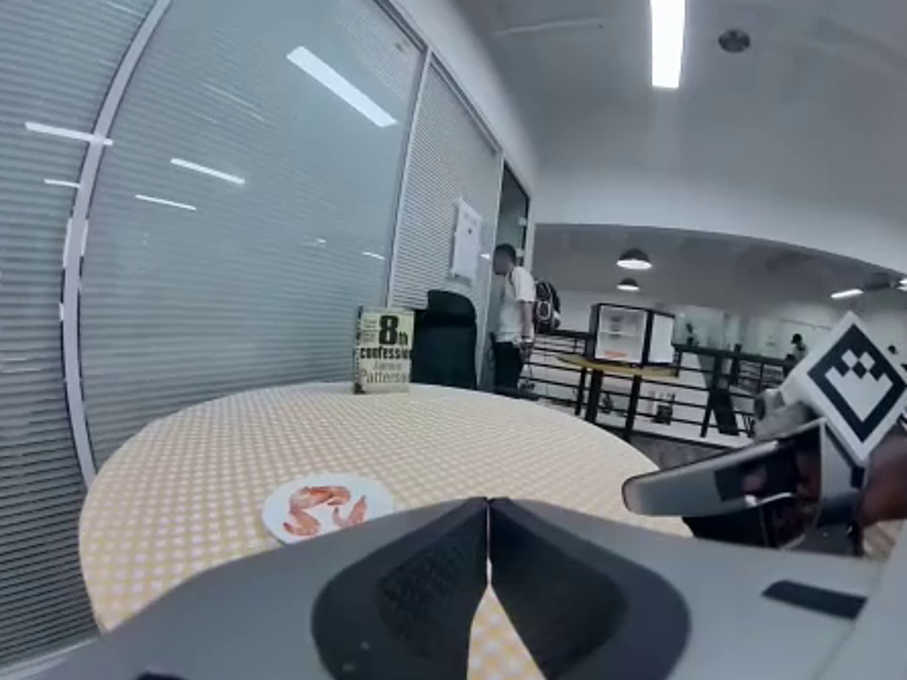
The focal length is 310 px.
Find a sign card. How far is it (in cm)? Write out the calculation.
Location: (382, 349)
Endpoints: (356, 350), (411, 353)
Size in pixels = sqrt((411 - 356)^2 + (353 - 350)^2) = 55 px
True size ≈ 16.1 cm
Distance from the camera = focal length * true size / size in pixels = 310 * 16.1 / 55 = 90.7 cm
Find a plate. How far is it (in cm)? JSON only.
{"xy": [329, 510], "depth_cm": 32.3}
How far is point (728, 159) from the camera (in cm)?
219.1
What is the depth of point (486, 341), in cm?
242.3
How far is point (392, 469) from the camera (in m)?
0.458
